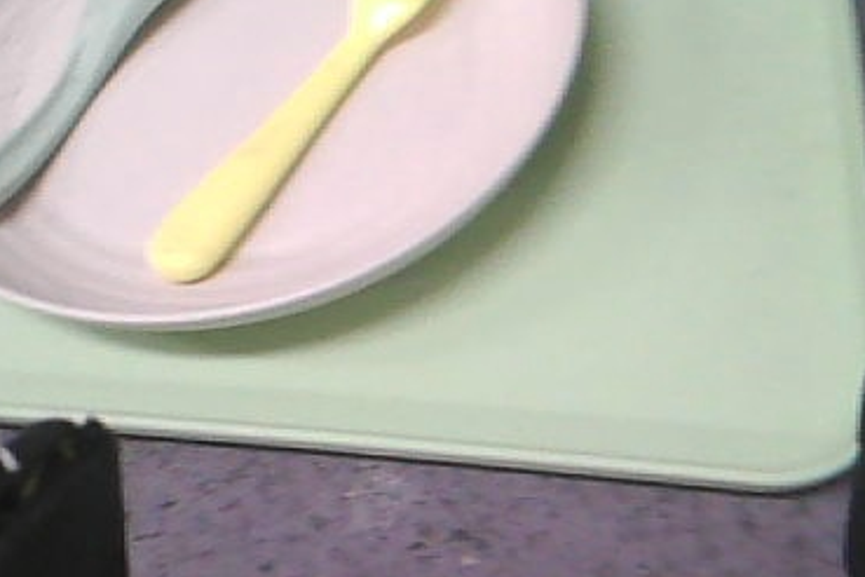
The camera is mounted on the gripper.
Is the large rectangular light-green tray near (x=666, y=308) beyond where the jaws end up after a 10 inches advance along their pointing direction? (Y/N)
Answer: N
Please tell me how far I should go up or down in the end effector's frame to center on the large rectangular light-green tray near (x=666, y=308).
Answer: down: 2.8 inches
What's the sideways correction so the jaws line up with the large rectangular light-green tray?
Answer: right: 2.1 inches
